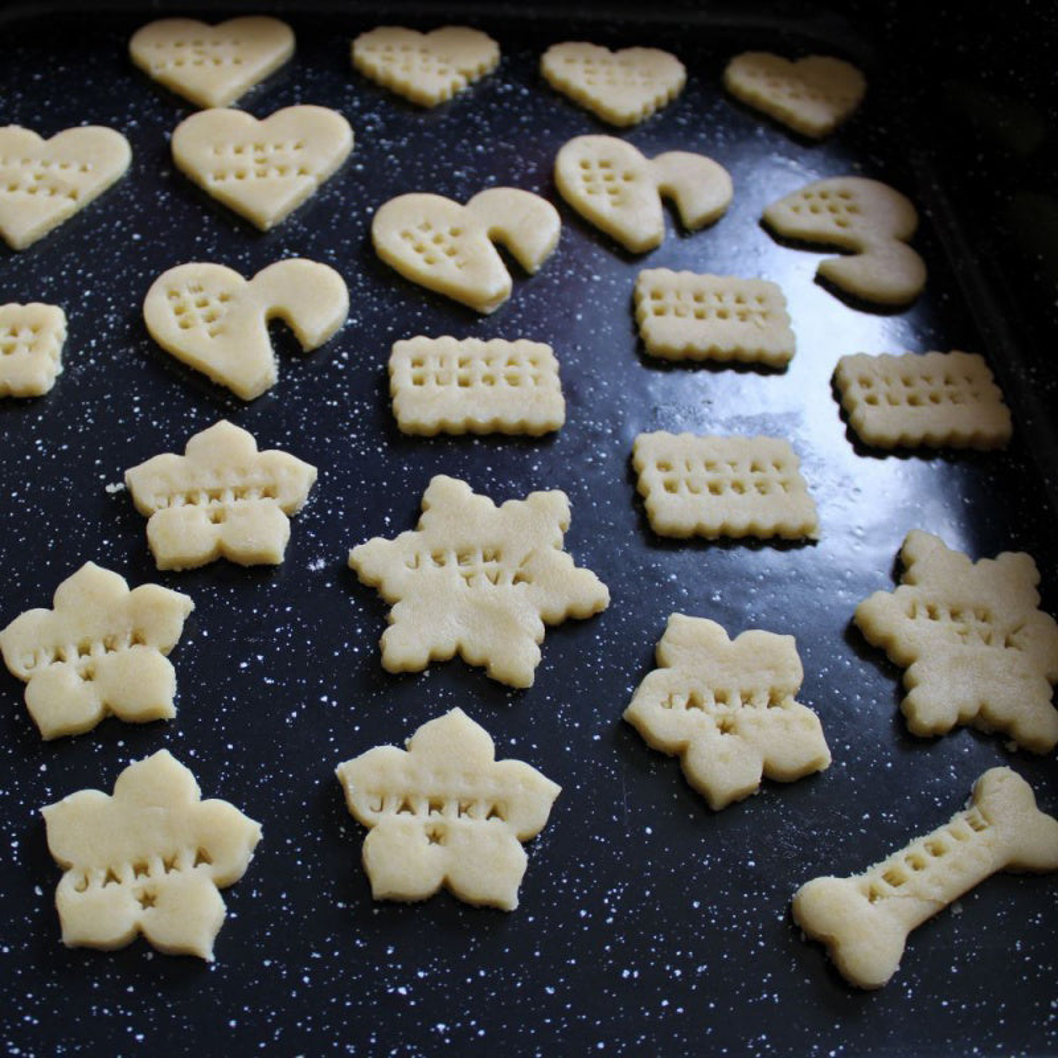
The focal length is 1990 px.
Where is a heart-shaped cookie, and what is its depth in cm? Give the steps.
Location: (241, 316)
Endpoints: (148, 329), (347, 303)
Size in the image = √((347 − 148)² + (329 − 303)²) = 201 px
Physical size ≈ 5.8 cm
Distance from the camera = focal length × physical size ÷ size in the image = 1990 × 5.8 ÷ 201 = 57.4 cm
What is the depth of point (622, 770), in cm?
50.8
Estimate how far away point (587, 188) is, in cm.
62.4
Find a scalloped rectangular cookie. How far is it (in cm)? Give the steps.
Location: (722, 487)
Endpoints: (636, 471), (815, 505)
Size in the image = √((815 − 636)² + (505 − 471)²) = 182 px
Physical size ≈ 5.1 cm
Distance from the camera = focal length × physical size ÷ size in the image = 1990 × 5.1 ÷ 182 = 55.8 cm
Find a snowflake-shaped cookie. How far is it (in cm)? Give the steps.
Location: (476, 581)
Endpoints: (365, 583), (590, 570)
Size in the image = √((590 − 365)² + (583 − 570)²) = 225 px
Physical size ≈ 6.0 cm
Distance from the camera = focal length × physical size ÷ size in the image = 1990 × 6.0 ÷ 225 = 53.1 cm
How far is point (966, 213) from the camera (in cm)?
64.4
